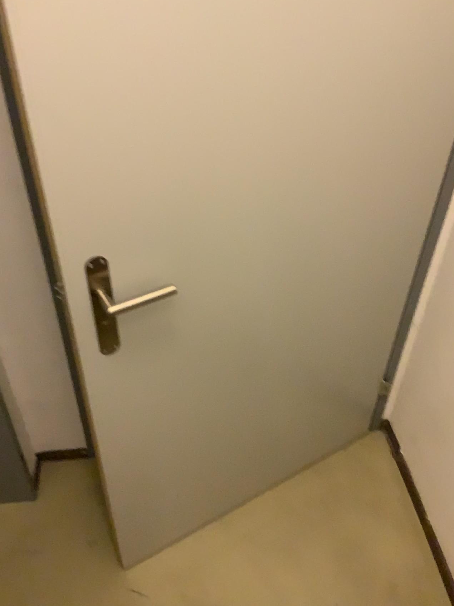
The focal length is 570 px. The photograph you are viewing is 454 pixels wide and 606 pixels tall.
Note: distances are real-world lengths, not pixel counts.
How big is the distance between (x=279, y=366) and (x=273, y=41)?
2.65ft

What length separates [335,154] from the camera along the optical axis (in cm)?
113

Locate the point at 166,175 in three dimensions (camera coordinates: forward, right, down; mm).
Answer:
(941, -100, -210)

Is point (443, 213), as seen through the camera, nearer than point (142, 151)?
No

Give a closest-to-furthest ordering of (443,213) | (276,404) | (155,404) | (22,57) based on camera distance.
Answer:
1. (22,57)
2. (155,404)
3. (443,213)
4. (276,404)

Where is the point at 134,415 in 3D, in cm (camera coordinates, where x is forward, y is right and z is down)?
(127, -20, 25)

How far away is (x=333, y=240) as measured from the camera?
128cm

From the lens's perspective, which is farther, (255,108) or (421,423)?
(421,423)

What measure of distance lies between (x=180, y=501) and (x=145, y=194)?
99 centimetres

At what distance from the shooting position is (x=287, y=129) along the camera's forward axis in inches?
40.3

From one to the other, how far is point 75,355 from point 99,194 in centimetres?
34

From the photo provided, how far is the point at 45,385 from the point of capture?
66.3 inches

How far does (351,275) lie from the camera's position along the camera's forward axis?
141 centimetres

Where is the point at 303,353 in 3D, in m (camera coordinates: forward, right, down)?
(1.49, 0.20, 0.13)

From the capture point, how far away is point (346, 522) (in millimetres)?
1776

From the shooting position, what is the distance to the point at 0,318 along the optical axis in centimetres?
148

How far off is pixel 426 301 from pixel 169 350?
81 cm

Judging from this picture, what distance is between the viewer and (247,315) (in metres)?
1.27

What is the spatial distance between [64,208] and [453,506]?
130cm

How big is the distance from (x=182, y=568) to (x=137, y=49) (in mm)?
1408

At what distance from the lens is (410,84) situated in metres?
1.12

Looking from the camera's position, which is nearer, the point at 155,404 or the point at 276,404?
the point at 155,404

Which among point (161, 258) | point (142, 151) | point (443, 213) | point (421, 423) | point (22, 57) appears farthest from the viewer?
point (421, 423)
